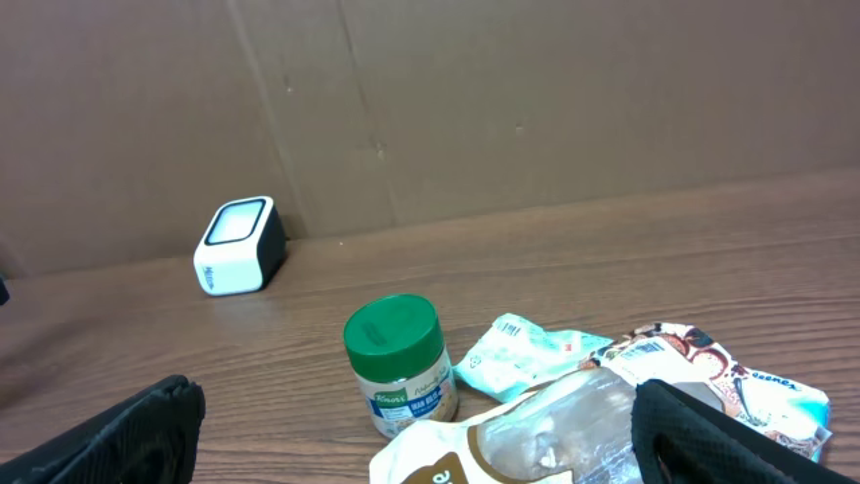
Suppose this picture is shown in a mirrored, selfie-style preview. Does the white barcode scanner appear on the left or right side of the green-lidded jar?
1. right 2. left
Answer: 1.
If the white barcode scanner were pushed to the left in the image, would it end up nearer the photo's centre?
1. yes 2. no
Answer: 2.
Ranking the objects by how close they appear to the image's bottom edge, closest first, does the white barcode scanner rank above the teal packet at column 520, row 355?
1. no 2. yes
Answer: 1.
